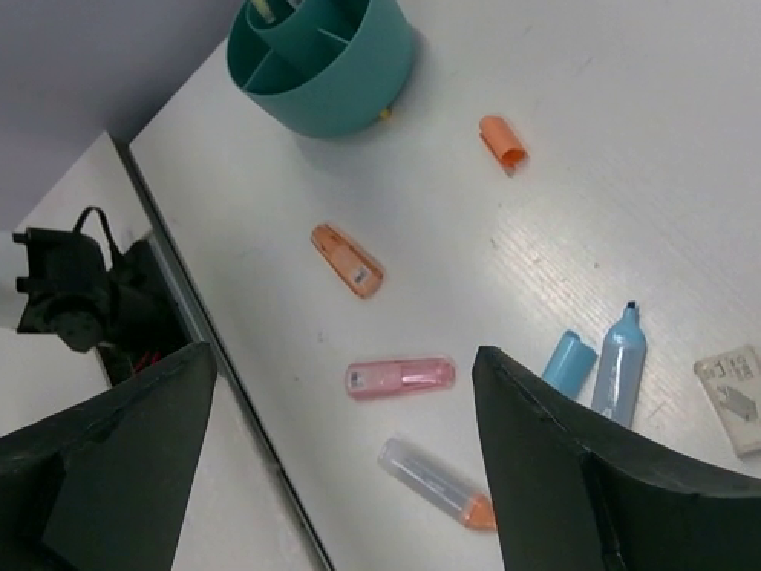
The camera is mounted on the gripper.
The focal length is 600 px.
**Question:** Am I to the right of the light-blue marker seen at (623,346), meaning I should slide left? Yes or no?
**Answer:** no

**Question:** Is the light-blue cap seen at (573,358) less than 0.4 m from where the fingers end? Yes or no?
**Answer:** yes

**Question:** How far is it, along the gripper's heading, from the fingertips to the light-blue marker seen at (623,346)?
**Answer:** 12.7 cm

